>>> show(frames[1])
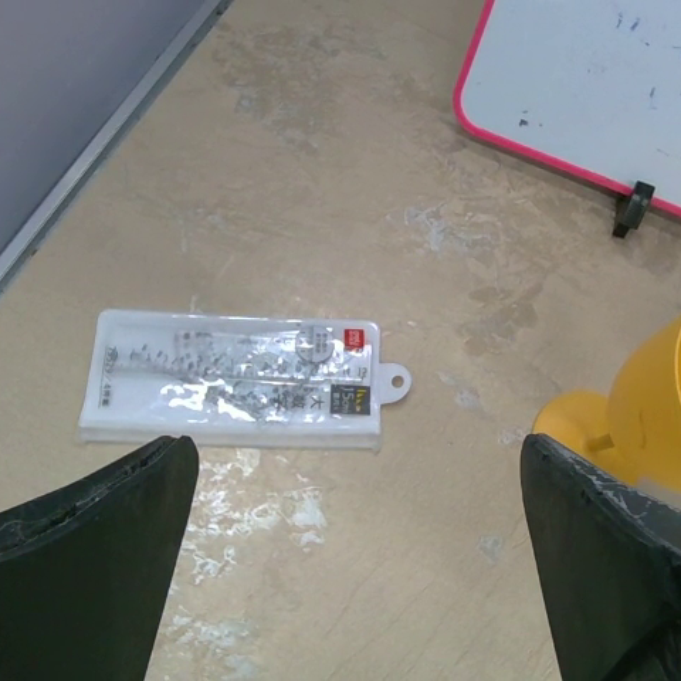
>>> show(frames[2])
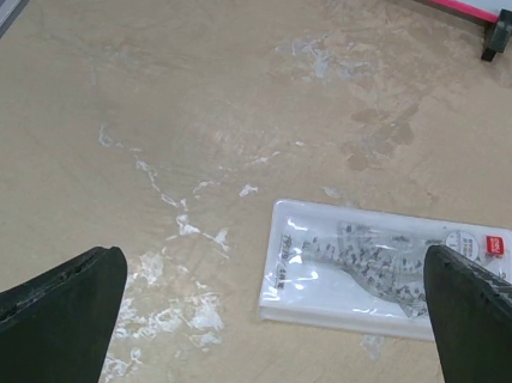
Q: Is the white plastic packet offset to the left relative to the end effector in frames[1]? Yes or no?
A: yes
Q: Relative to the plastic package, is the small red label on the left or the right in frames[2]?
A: right
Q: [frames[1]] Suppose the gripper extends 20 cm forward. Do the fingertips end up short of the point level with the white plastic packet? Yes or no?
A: no
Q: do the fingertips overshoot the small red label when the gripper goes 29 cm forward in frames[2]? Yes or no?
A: yes
